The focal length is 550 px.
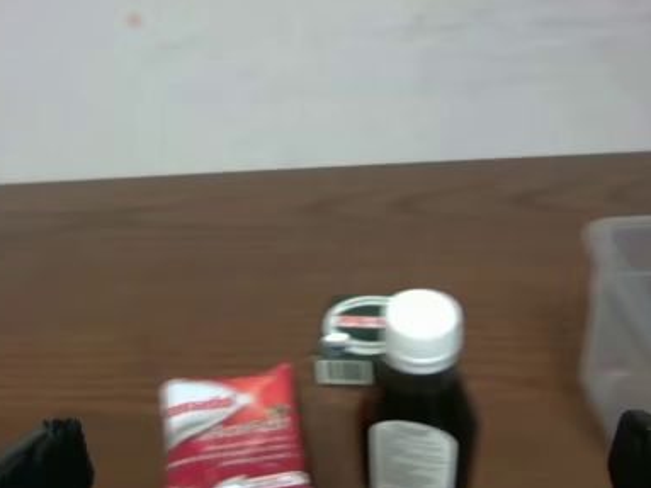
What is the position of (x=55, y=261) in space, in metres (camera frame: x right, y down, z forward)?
(-0.236, 0.015, 0.484)

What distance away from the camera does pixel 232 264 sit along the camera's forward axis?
18.22 inches

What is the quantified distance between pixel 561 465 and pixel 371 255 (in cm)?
22.5

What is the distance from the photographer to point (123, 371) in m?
0.358

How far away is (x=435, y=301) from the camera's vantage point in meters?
0.220

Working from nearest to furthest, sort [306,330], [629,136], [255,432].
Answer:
[255,432], [306,330], [629,136]

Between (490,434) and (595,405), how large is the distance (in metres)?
0.063

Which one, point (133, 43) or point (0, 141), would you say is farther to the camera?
point (0, 141)

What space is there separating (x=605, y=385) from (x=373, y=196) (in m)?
0.309

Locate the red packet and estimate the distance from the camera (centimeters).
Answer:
(233, 476), 24.1 centimeters

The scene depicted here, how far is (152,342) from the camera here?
15.04 inches

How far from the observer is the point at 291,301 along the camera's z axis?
1.353ft

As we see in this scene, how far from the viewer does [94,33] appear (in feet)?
1.815

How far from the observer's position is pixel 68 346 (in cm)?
38.4

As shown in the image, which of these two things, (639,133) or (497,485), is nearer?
(497,485)

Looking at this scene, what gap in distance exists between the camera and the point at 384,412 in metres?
0.231

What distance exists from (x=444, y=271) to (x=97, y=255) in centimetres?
29.9

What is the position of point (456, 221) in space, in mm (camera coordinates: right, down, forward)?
(118, -20, 498)

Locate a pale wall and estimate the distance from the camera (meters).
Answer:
(332, 43), 0.553 meters
